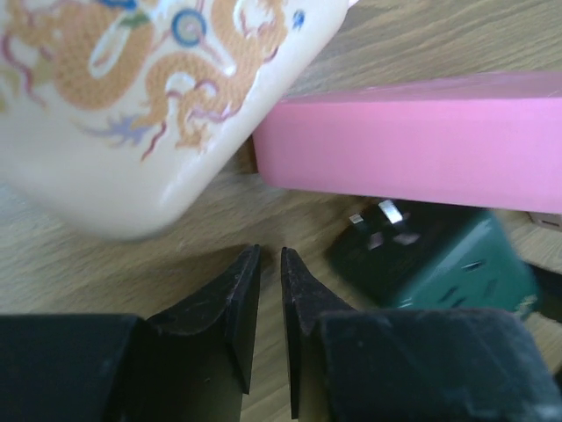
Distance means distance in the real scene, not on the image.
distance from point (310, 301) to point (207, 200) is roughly 6.9 cm
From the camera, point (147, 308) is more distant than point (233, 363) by 5.4 cm.
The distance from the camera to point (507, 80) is 12.9 cm.
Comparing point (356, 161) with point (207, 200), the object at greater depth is point (207, 200).
